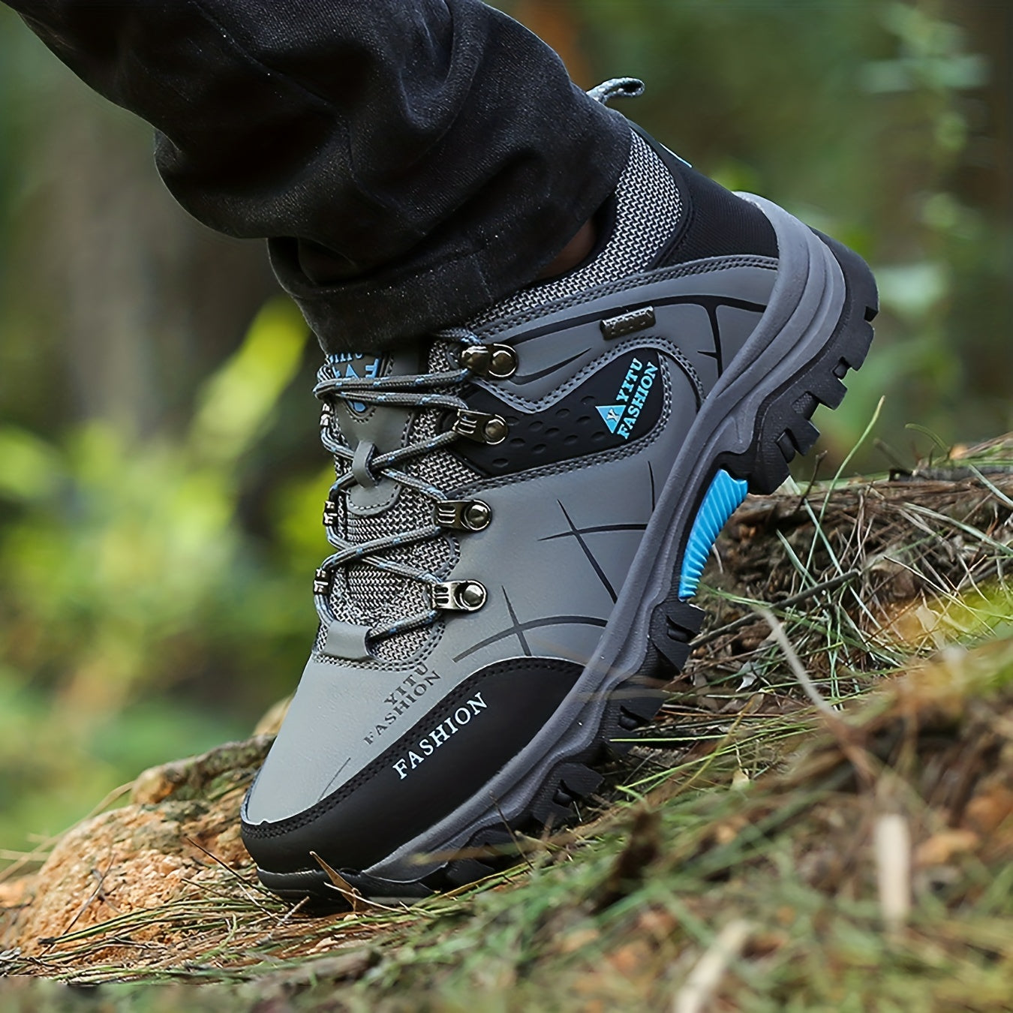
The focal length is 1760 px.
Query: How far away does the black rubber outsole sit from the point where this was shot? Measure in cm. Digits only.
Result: 57.8
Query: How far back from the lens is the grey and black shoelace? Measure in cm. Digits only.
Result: 58.6
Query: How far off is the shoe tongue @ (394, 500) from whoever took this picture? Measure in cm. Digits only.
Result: 58.5
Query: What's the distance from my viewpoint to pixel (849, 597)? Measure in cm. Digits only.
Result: 62.7
